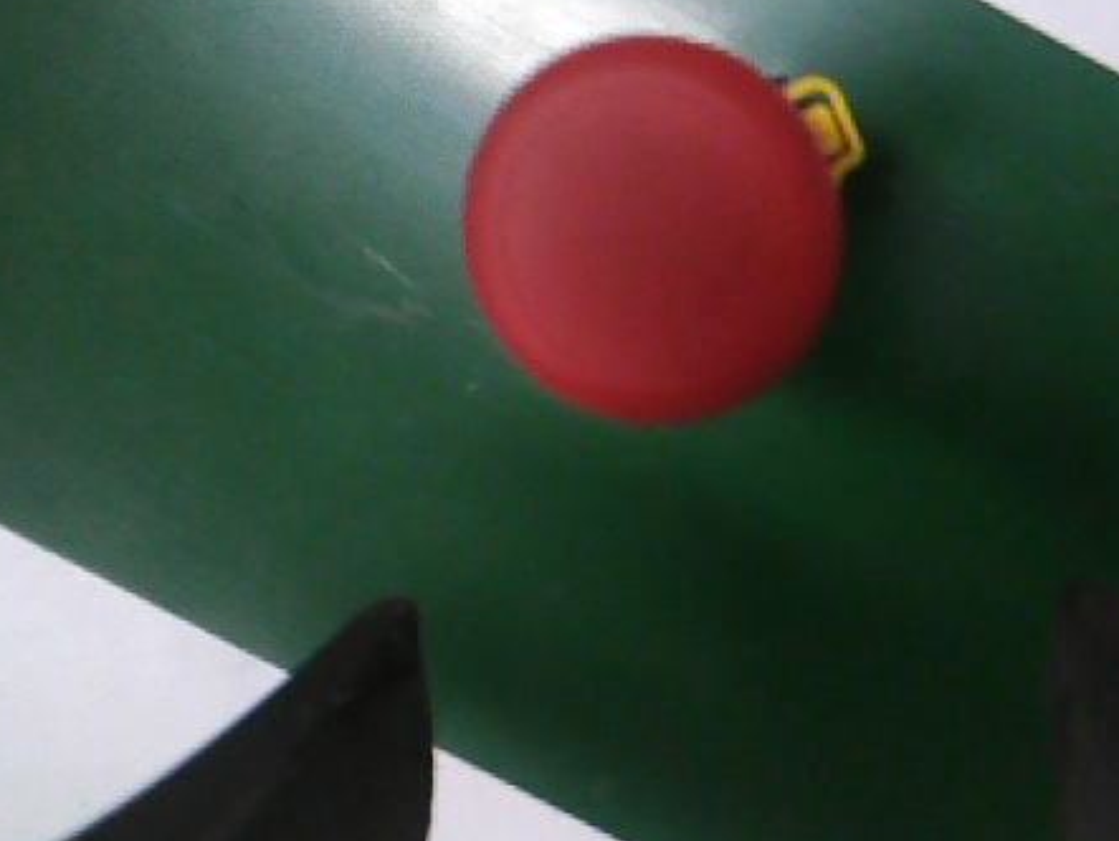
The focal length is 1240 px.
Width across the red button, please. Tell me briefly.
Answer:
About 28mm across.
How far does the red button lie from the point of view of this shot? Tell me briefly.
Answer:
Somewhere near 92mm.
